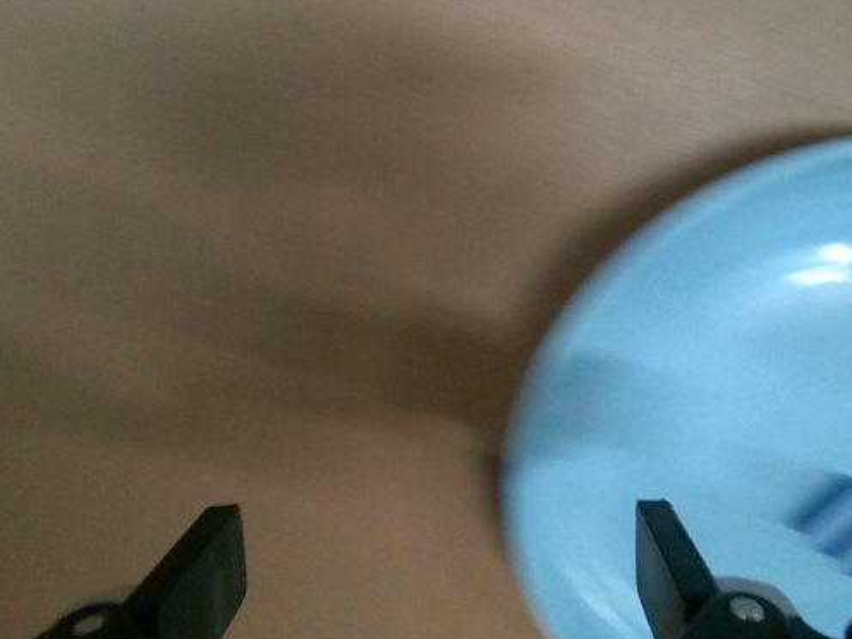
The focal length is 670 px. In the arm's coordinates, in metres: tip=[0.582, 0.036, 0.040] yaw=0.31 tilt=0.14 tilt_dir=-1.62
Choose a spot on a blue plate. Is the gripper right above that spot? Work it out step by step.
Blue plate: at (765, 368)
Going straight down, the gripper lands at: (455, 426)
Offset right in the picture ≈ 0.091 m
Offset up in the picture ≈ 0.021 m
Picture right, in the arm's axes = (cos(yaw), sin(yaw)) = (cos(0.31), sin(0.31)) = (0.952, 0.305)
Picture up, in the arm's axes = (-sin(yaw), cos(yaw)) = (-0.305, 0.952)
Move = offset right * picture right + offset up * picture up = 0.091 * (0.952, 0.305) + 0.021 * (-0.305, 0.952) = (0.080, 0.048) m
Goal = tip + move = (0.582, 0.036) + (0.080, 0.048) = (0.662, 0.084) m
Distance to move = sqrt(0.080^2 + 0.048^2) = 0.093 m
Lined up (within 0.02 m)? 0.093 >= 0.02, so no
